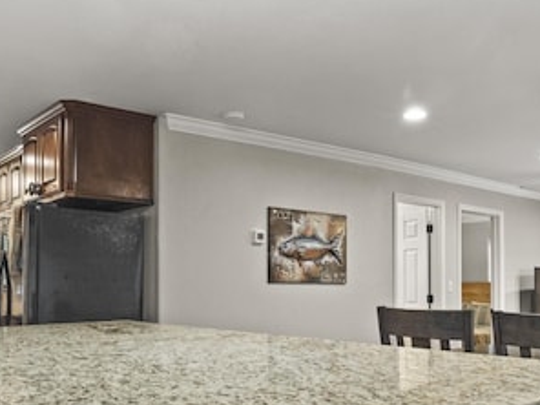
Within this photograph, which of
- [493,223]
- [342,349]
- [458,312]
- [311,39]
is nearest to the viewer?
[342,349]

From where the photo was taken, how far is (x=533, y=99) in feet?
12.8

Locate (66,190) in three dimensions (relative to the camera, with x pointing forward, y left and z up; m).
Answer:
(3.70, 1.23, 0.06)

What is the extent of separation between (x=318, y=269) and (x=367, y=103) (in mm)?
1520

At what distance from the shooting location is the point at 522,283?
715 cm

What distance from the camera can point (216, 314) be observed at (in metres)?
4.21

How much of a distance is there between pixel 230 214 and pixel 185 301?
715mm

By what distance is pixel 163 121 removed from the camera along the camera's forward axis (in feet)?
13.4

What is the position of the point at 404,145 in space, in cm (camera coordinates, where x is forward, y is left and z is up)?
(505, -106, 44)

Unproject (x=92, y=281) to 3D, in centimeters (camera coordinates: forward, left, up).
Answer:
(382, 113, -51)

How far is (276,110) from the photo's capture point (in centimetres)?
402

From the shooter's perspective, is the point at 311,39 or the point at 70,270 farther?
the point at 70,270

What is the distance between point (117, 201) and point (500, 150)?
10.5 feet

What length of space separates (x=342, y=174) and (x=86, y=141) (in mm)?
2242

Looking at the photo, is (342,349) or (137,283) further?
(137,283)

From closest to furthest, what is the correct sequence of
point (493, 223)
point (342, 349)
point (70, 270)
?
point (342, 349) → point (70, 270) → point (493, 223)

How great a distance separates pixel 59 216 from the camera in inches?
148

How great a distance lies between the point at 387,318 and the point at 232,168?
2166 mm

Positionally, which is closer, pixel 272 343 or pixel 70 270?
pixel 272 343

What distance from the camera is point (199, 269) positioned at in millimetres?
4156

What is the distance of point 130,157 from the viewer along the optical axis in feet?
13.0

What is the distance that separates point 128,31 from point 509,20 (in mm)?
1643

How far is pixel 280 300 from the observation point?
4616 millimetres
